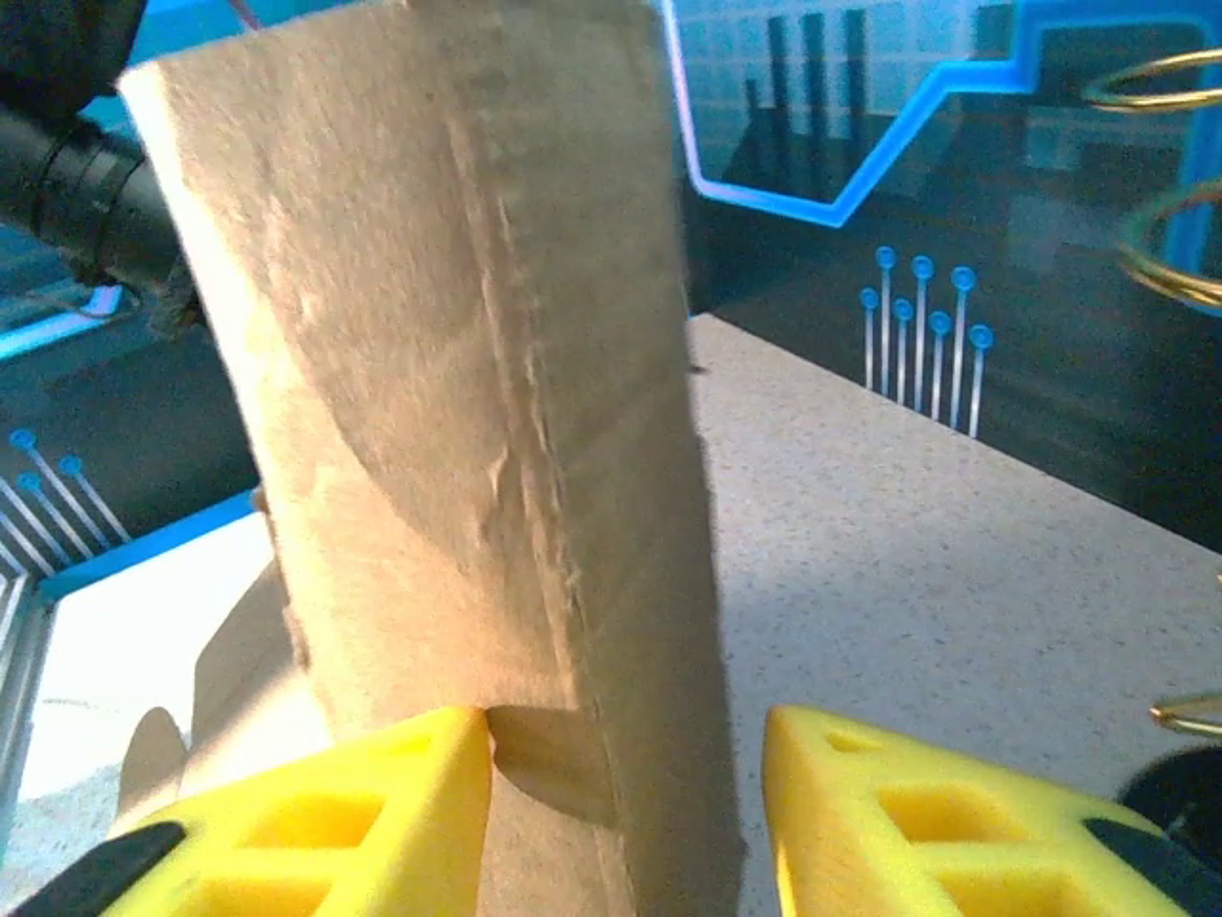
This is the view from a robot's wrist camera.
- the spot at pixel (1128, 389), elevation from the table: 3.3 inches
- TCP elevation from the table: 11.0 inches
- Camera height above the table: 14.2 inches
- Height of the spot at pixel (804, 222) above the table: 5.4 inches
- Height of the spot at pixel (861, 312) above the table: 2.8 inches
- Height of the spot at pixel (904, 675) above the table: 0.0 inches
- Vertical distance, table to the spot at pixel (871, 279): 4.0 inches
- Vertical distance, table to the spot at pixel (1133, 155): 8.5 inches
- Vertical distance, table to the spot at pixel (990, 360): 2.7 inches
